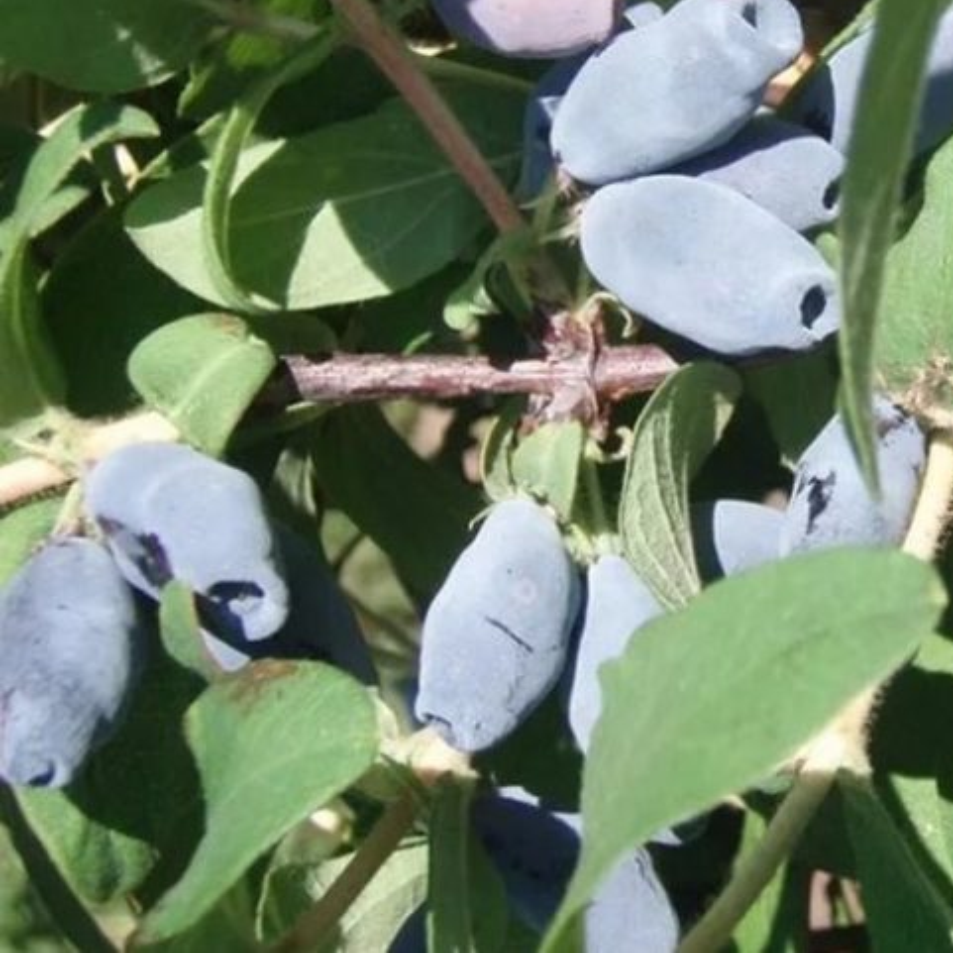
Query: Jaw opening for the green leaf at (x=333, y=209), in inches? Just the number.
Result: 0.5
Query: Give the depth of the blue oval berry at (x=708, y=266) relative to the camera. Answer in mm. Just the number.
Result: 270
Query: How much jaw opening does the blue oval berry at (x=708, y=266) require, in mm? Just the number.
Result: 11
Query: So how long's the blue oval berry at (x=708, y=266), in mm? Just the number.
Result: 19
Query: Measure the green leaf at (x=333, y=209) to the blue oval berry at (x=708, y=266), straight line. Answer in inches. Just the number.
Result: 1.4
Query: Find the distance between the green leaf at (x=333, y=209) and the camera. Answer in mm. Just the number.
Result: 289
